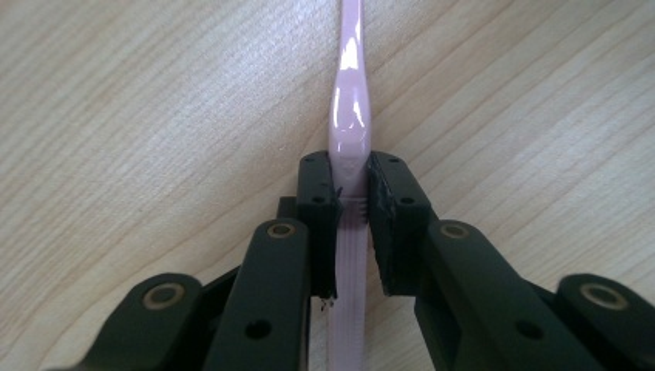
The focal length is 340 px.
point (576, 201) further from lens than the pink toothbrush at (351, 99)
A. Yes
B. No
A
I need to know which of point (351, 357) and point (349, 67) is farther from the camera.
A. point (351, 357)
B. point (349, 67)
A
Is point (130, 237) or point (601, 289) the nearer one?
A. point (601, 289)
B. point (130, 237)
A
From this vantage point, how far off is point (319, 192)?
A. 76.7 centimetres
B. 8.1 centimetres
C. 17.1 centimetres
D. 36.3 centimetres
B
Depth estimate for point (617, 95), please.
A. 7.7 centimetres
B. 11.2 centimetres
B
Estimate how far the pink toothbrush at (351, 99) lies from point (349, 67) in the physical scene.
1.1 centimetres
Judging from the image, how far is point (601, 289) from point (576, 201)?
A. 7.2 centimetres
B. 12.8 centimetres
A
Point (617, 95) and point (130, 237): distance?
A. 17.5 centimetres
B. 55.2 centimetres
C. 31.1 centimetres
A
